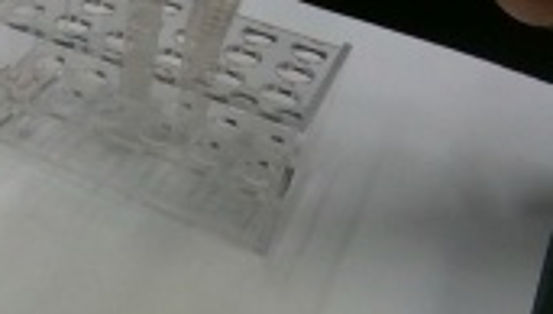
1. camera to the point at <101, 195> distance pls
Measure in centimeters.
32.2 cm.
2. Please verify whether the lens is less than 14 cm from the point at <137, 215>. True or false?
False
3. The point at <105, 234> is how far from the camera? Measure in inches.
About 11.8 in.
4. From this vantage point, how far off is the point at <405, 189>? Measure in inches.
It's roughly 15.5 in from the lens.
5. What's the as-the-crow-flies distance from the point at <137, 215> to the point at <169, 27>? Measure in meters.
Close to 0.087 m.
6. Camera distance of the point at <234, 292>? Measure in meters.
Roughly 0.294 m from the viewpoint.
